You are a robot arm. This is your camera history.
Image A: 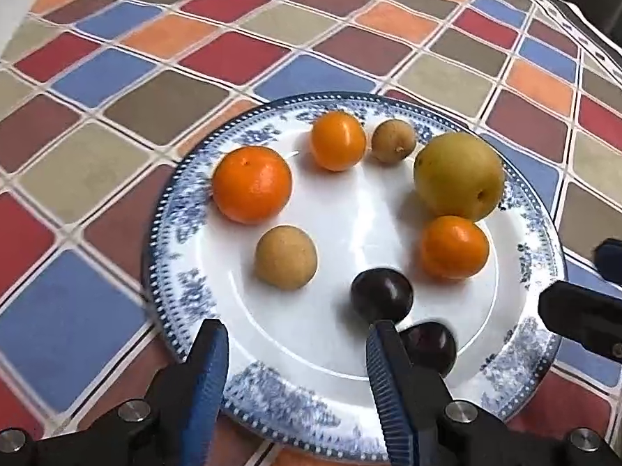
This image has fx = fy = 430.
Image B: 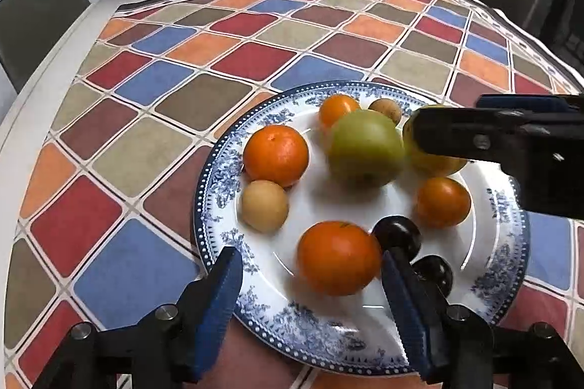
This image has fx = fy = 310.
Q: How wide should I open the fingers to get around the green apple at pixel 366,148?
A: 1.7 inches
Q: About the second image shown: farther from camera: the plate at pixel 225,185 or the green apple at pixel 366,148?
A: The plate
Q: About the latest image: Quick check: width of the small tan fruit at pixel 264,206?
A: 1.1 inches
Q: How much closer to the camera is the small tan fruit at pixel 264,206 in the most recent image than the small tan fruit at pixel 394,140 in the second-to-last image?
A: 3.0 inches
